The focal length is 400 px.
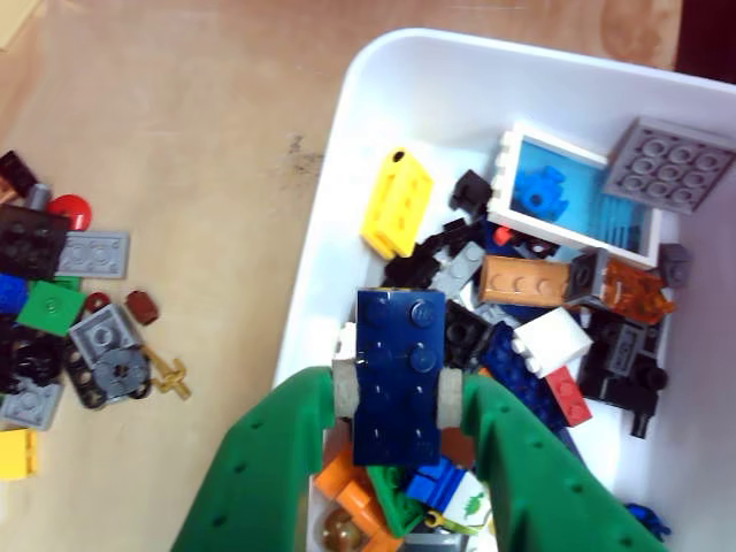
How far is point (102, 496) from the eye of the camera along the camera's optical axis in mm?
143

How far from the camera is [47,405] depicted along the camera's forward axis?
5.62 inches

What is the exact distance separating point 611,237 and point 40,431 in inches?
8.48

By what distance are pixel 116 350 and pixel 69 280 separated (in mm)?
33

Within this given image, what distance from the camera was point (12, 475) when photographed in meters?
0.14

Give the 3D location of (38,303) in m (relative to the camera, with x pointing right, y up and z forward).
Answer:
(-0.114, -0.008, 0.139)

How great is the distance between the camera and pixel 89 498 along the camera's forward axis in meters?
0.14

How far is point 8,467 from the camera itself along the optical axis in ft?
0.46

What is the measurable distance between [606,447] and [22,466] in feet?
0.69

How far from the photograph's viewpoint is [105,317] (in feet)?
0.47

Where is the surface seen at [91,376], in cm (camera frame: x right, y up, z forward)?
(-9.8, -3.4, 14.3)

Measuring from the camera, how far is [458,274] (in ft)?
0.46

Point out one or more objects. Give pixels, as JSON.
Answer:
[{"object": "dark blue brick", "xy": [397, 368]}, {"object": "grey plate", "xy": [667, 161]}, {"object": "yellow brick", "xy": [397, 207]}, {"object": "bin", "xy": [380, 151]}]

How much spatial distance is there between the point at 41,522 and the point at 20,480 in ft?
0.06

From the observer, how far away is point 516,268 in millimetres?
138
